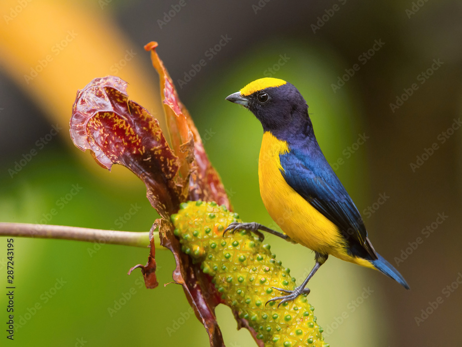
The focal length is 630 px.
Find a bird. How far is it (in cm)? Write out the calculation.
Pixel: (303, 184)
Endpoints: (255, 81), (406, 288)
Span in the image = sqrt((406 - 255)**2 + (288 - 81)**2) = 256 px
Physical span ~ 9.8 cm
Distance = focal length * physical span / span in the image = 630 * 9.8 / 256 = 24.1 cm
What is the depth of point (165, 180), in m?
0.221
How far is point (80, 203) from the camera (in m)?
0.273
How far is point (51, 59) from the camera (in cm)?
29.1
